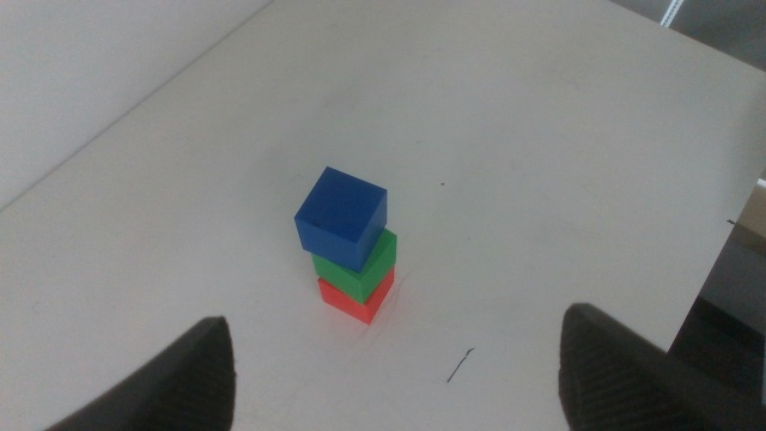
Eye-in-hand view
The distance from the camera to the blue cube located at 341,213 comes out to 39 cm.
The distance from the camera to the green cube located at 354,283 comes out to 43 cm.
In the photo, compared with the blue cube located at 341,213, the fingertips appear lower.
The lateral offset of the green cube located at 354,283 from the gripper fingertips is 3 cm to the left.
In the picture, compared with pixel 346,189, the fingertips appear lower.
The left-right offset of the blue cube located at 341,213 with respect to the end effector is 3 cm to the left.
